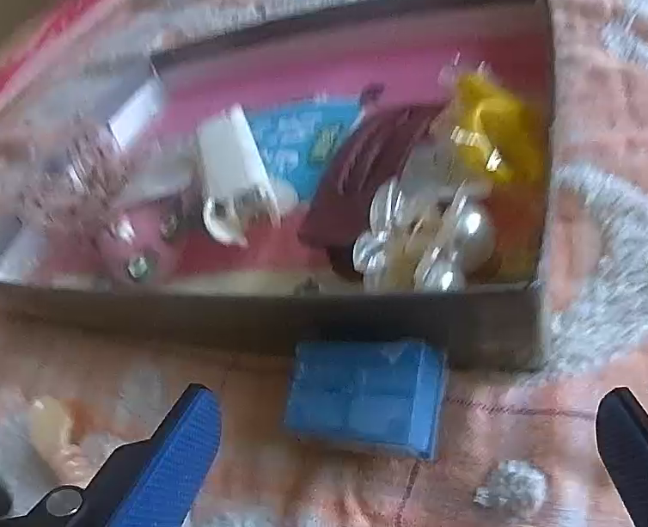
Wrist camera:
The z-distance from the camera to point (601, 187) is 18 centimeters.
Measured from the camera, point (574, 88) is 22 centimeters away.
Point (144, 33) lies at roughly 56 centimeters from the camera.
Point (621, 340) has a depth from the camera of 14 centimeters.
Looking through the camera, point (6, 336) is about 26 centimeters away.
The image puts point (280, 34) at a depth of 33 centimeters.
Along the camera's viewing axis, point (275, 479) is 16 centimeters out.
